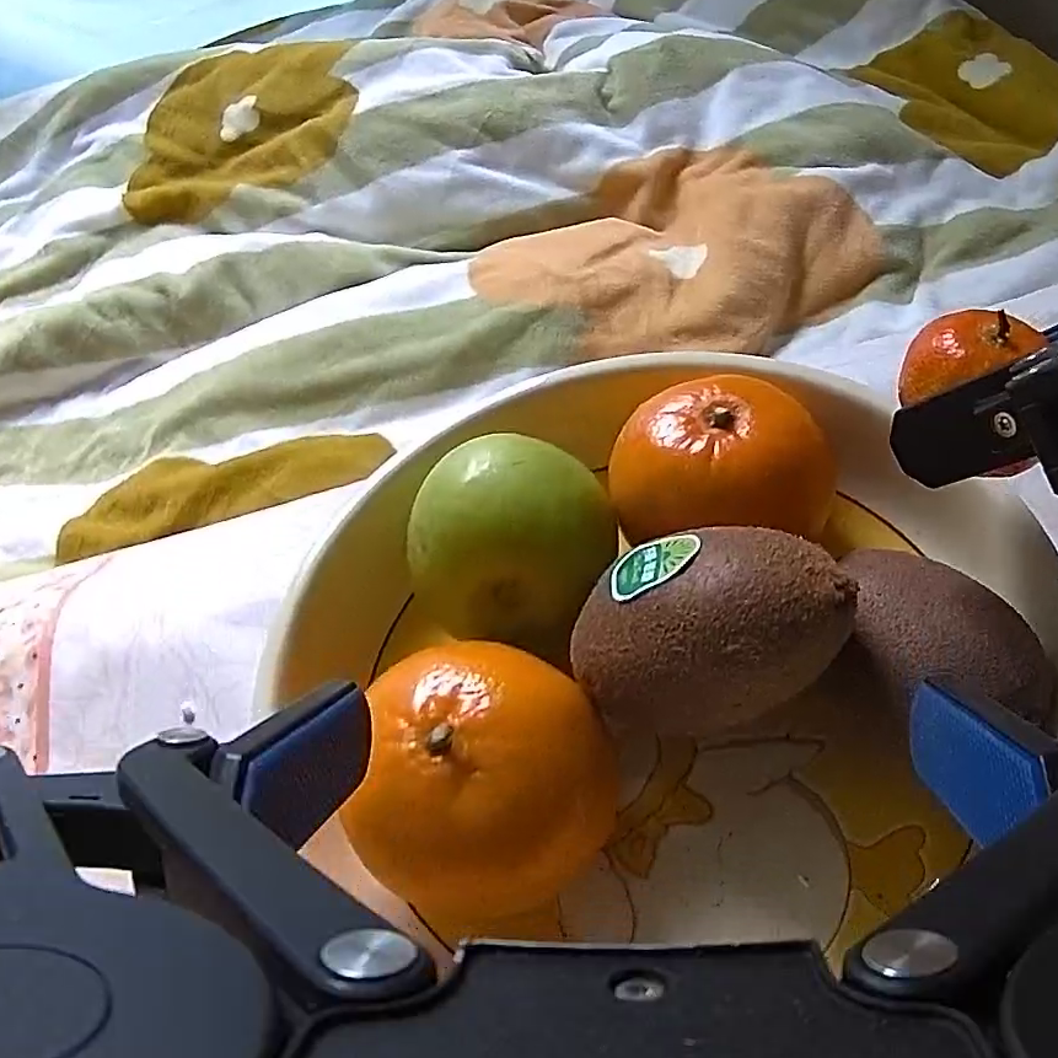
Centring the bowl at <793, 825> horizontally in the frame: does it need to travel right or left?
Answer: left
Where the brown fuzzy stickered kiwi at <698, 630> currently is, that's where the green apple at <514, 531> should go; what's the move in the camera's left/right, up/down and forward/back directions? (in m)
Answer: right 0.041 m, down 0.018 m, back 0.031 m
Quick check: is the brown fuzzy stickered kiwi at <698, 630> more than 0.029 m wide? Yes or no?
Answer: yes
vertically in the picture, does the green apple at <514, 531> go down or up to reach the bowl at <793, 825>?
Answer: down
